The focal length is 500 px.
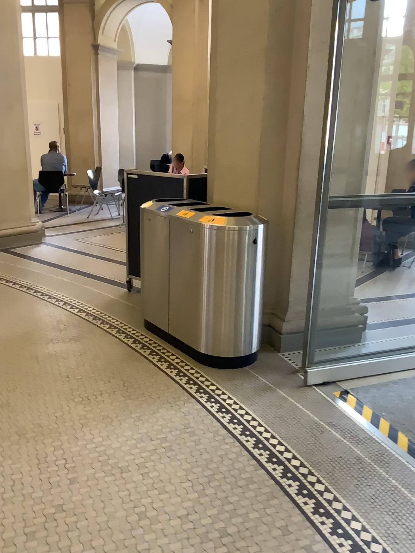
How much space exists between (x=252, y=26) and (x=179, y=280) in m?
1.79

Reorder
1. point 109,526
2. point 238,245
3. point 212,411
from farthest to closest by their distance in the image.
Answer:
point 238,245
point 212,411
point 109,526

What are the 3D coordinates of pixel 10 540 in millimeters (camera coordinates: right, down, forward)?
(-756, 1016, 1930)

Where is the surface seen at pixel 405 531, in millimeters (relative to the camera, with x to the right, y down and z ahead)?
(794, 1026, 2024)

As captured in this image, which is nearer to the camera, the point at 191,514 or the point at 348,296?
the point at 191,514

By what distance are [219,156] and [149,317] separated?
1398 millimetres

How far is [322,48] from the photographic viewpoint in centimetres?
287

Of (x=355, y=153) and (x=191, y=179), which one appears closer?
(x=355, y=153)

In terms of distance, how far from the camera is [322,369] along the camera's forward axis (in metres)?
3.36

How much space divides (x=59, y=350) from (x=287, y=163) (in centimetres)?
209

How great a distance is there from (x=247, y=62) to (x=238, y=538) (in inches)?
115

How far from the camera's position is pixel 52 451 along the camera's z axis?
2.46 m

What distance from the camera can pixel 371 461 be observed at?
245 centimetres

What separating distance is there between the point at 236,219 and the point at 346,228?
105 cm

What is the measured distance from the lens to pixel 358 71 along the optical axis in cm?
338

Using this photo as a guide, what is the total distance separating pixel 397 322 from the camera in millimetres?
4281

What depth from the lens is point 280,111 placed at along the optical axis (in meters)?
3.44

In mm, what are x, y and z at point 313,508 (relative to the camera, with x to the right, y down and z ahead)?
(447, 978, 2124)

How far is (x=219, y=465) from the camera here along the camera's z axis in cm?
238

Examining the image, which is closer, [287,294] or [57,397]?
[57,397]

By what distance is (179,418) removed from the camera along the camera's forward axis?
2768mm

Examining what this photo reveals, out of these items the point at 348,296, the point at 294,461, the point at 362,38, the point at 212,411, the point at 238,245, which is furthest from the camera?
the point at 348,296

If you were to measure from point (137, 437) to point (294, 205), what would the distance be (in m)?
1.89
